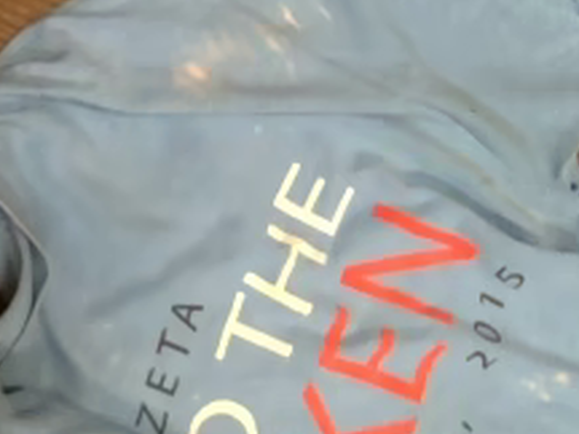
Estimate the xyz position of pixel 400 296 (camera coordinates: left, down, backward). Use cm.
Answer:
(-4.8, 3.6, -41.0)

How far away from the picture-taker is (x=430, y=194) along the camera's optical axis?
0.412m

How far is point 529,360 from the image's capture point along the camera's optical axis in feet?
1.428

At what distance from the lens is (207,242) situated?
0.376 meters

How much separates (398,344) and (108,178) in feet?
0.499

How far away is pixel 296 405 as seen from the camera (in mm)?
390

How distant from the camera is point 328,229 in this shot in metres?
0.396

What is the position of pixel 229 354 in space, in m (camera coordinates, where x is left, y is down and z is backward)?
(0.027, 0.060, -0.378)

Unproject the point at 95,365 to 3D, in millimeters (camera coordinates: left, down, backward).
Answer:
(82, 62, -356)

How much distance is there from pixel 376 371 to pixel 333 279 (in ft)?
0.152

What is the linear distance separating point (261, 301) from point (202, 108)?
0.287 ft

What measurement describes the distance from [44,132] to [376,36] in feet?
0.511

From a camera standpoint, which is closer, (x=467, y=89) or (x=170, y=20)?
(x=170, y=20)

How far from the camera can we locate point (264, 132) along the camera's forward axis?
15.11 inches

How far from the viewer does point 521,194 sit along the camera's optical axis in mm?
430

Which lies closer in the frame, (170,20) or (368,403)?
(170,20)

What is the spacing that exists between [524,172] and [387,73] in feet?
0.268

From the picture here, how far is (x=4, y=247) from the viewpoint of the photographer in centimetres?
34.3

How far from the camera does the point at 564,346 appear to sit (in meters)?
0.442

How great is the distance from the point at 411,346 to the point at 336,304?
4.2 centimetres
